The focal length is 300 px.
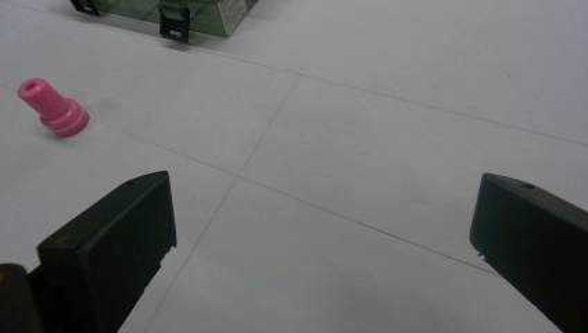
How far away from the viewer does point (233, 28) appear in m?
0.258

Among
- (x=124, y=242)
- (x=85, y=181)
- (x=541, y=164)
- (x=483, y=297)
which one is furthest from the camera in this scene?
(x=85, y=181)

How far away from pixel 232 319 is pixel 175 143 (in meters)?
0.118

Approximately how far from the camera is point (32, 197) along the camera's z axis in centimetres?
19.3

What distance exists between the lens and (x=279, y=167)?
0.609ft

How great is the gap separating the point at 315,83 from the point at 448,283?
0.492ft

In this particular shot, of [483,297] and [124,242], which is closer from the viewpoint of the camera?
[124,242]

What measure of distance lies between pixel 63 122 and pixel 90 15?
0.157m

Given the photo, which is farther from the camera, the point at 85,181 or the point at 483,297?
the point at 85,181

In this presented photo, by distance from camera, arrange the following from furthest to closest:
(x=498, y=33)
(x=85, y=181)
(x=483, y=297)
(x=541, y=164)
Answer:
(x=498, y=33) > (x=85, y=181) > (x=541, y=164) > (x=483, y=297)

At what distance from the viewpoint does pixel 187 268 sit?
0.160m

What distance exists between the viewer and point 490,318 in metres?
0.134

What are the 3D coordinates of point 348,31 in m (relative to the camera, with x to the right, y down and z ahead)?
(0.045, -0.110, 0.246)

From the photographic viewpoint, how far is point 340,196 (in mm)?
172

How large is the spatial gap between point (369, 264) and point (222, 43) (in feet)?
0.683

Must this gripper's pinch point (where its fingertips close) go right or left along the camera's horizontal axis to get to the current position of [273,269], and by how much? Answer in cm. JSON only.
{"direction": "left", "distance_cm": 1.9}

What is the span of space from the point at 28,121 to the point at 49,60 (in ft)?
0.236

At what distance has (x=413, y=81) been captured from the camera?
0.210 m

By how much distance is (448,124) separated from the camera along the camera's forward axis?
7.43 inches

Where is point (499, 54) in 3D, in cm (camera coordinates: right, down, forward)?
(14.8, -8.0, 21.5)

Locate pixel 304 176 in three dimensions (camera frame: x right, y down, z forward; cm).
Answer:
(0.7, 0.6, 18.0)

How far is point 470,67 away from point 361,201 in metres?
0.132

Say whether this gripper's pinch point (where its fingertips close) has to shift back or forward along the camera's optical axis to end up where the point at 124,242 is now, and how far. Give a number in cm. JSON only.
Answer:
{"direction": "back", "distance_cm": 4.5}

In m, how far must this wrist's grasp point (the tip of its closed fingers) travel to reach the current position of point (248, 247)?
0.070

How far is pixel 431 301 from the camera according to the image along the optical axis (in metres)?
0.140

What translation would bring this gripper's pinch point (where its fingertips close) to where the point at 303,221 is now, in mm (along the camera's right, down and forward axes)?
(-4, 24, 54)
